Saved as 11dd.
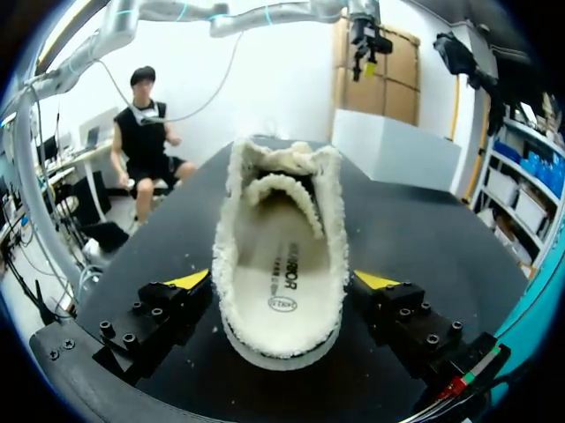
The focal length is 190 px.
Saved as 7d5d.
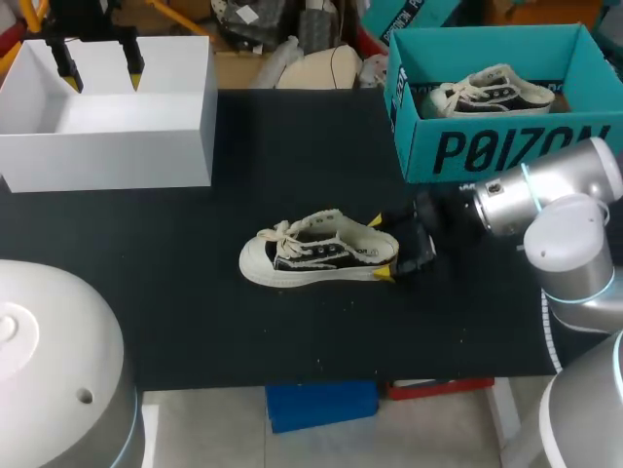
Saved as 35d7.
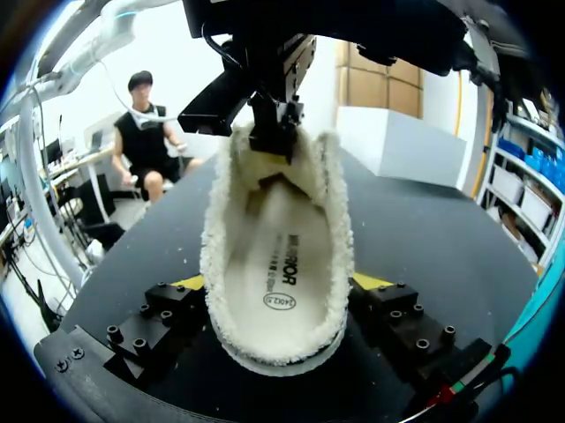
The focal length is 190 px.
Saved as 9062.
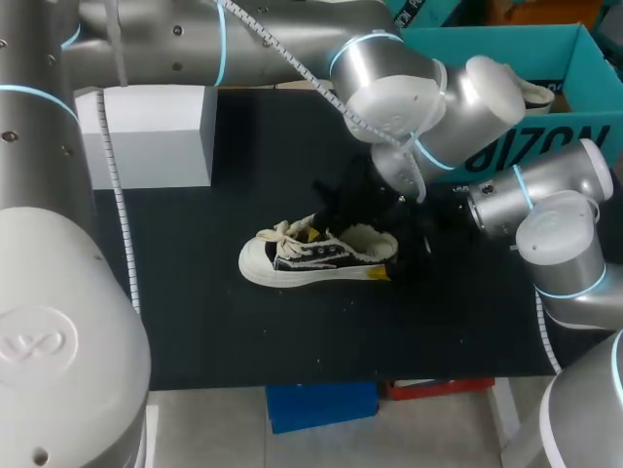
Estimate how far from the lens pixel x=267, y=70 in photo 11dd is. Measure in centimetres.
Roughly 119.3 cm.

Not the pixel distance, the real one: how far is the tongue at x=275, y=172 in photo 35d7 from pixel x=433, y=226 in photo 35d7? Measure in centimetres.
Roughly 22.7 cm.

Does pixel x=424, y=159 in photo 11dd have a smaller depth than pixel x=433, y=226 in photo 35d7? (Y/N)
N.

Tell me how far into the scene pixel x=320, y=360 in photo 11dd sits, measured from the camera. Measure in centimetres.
Roughly 8.9 cm.

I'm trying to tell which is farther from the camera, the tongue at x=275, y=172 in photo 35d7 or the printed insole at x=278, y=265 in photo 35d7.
The tongue.

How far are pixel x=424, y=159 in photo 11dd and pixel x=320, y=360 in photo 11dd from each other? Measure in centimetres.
Roughly 45.0 cm.

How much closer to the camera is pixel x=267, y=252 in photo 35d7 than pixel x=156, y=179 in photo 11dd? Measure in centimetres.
106.6 cm.

